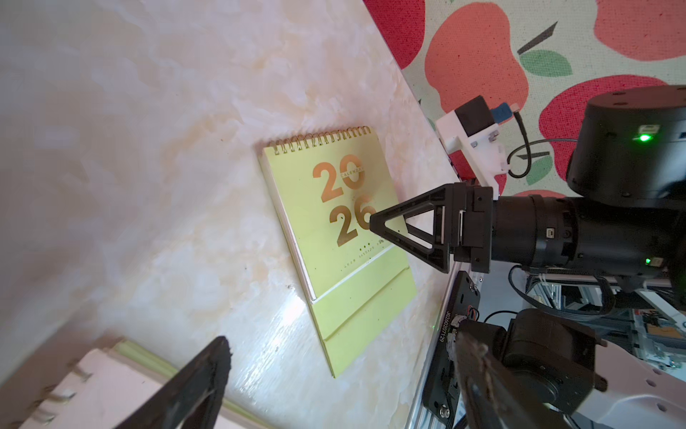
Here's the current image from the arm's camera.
if the hand moves 38 cm straight ahead, does it still fall short of the yellow-green calendar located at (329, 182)
(A) No
(B) Yes
-> (A) No
Q: lateral offset of the yellow-green calendar from the end effector's fingertips.
-> left: 0.9 cm
